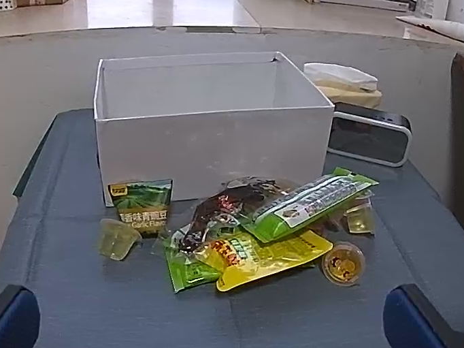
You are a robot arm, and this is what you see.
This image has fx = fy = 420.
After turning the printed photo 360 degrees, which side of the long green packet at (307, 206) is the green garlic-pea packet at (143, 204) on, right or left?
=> Left.
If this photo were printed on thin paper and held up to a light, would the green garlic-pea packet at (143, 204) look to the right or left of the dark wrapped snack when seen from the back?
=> Right.
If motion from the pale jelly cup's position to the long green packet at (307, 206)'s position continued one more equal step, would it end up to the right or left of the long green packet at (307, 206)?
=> Right.
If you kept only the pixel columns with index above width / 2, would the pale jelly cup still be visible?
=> No.
